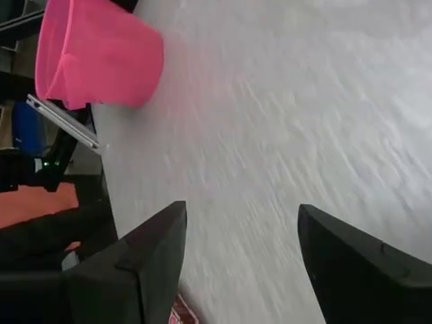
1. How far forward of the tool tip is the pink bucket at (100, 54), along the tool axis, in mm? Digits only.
231
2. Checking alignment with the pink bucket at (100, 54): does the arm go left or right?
left
